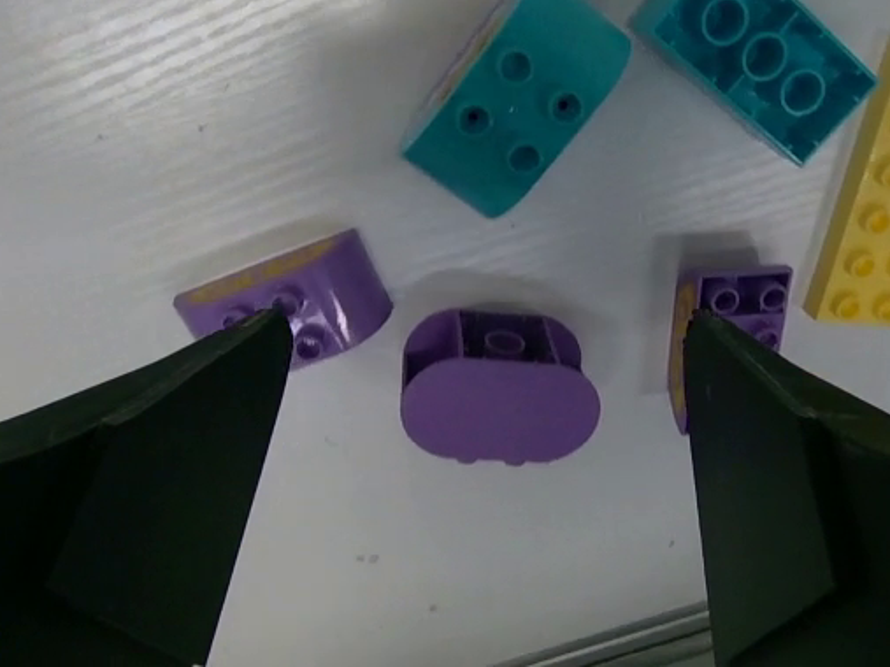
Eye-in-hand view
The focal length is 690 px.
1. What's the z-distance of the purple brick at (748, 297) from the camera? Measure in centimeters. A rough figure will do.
22 cm.
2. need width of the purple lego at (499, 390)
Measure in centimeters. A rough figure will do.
6 cm.
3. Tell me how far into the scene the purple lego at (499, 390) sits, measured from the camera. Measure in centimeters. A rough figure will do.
21 cm.
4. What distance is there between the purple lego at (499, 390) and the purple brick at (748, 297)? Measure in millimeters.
86 mm.
